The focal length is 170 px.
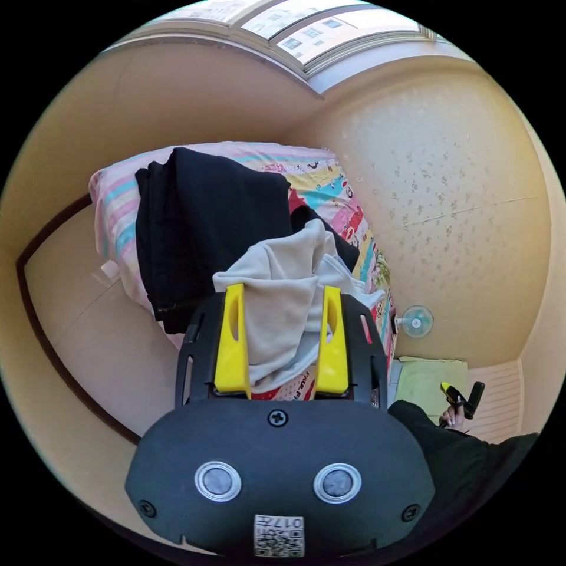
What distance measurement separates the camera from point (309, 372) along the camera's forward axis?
0.49 m

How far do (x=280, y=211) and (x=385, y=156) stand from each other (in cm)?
140.5

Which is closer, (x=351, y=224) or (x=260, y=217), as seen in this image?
(x=260, y=217)

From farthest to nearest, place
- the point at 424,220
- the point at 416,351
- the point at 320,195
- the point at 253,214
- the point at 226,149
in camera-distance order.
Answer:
the point at 416,351 > the point at 424,220 > the point at 320,195 > the point at 226,149 > the point at 253,214

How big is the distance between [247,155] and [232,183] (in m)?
0.38

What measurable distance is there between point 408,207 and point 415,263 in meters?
0.56

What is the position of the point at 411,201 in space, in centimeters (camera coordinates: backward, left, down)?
(-105.3, -106.2, -73.8)

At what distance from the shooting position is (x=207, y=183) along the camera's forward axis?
21.6cm

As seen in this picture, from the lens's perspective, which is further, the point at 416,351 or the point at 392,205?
the point at 416,351

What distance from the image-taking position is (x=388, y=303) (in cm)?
151.8

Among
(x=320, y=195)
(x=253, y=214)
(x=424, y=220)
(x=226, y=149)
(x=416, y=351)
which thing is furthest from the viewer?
(x=416, y=351)

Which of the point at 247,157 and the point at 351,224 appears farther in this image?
the point at 351,224

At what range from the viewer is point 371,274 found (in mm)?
1229

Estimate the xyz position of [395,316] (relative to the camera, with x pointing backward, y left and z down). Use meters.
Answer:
(-1.606, -1.228, 0.311)

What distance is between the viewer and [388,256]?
1.45m

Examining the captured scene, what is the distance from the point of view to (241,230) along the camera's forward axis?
245mm

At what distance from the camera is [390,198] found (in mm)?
1141

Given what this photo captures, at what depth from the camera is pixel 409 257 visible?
1.33 meters

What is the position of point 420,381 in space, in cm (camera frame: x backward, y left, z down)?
(-161.1, -184.5, 125.8)

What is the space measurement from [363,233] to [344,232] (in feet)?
1.28

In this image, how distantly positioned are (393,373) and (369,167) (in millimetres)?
2550

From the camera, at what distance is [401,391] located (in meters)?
1.66

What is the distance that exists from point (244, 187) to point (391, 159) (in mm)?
1449
